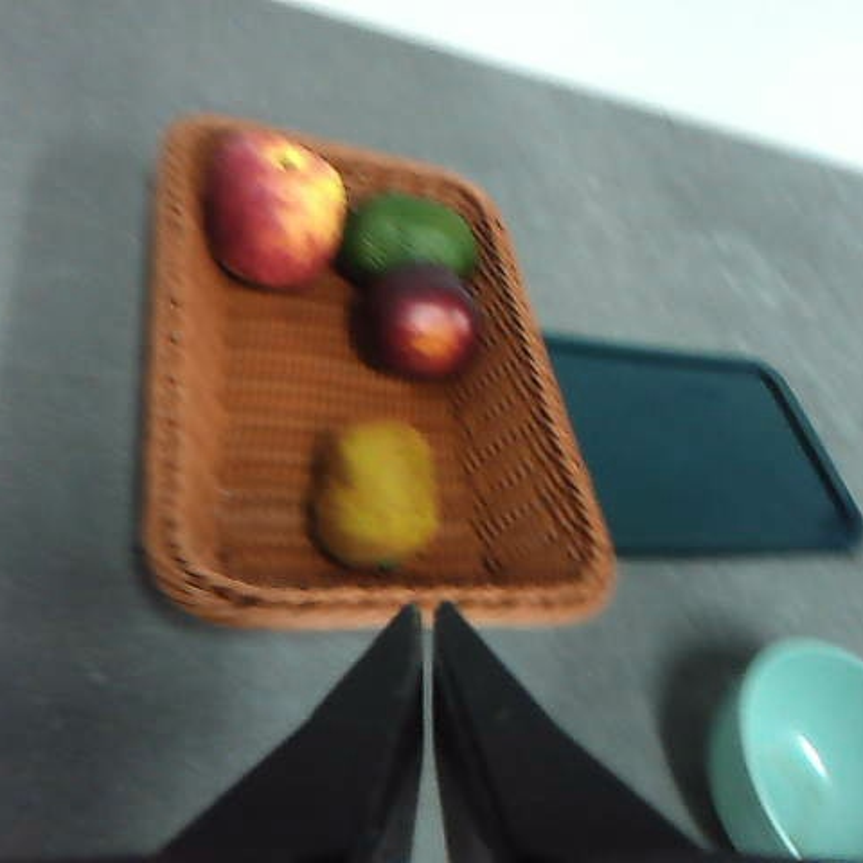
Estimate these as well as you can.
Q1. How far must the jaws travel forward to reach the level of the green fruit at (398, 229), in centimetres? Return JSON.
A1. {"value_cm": 35.0}

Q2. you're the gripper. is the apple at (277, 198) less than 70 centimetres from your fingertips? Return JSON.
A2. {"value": true}

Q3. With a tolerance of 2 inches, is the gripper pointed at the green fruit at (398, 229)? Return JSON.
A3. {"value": true}

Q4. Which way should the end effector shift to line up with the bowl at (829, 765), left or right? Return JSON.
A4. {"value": "right"}

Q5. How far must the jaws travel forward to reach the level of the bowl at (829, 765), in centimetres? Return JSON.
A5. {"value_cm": 22.4}

